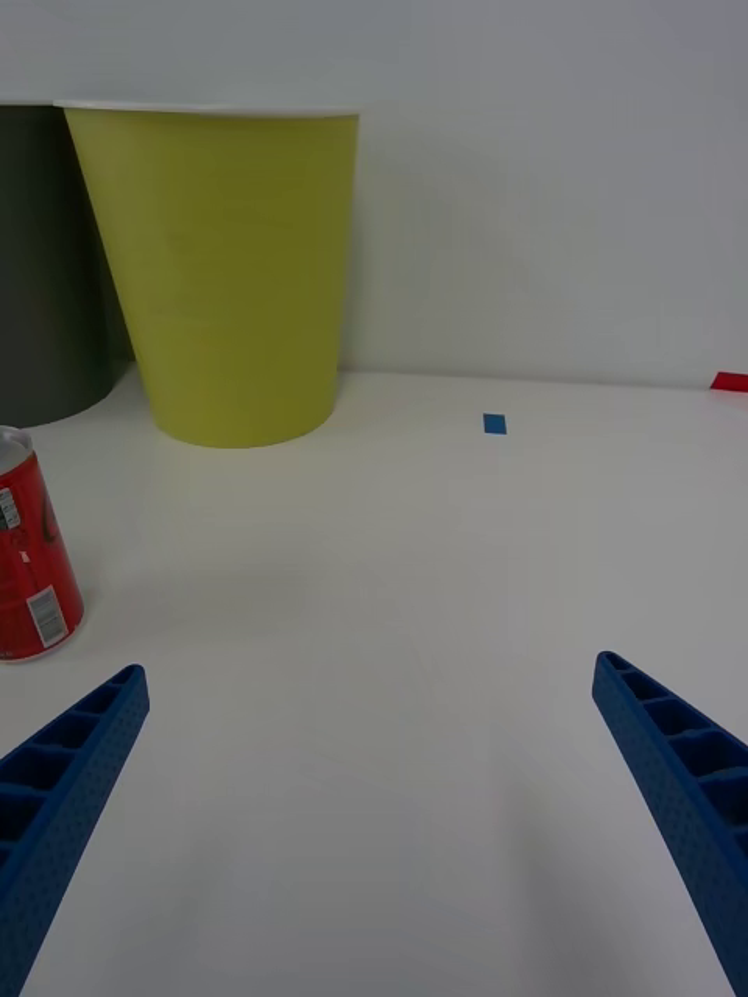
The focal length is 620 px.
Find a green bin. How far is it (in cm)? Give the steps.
Location: (225, 265)
Opposite edges: (203, 446), (211, 115)
Apparent size = sqrt((211 - 203)^2 + (446 - 115)^2) = 331 px
Physical size ≈ 22.6 cm
Depth = focal length * physical size / apparent size = 620 * 22.6 / 331 = 42.3 cm
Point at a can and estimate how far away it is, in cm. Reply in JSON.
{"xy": [31, 544], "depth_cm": 26.8}
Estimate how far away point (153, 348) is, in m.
0.443
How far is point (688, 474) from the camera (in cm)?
46.7
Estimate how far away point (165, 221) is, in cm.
37.6
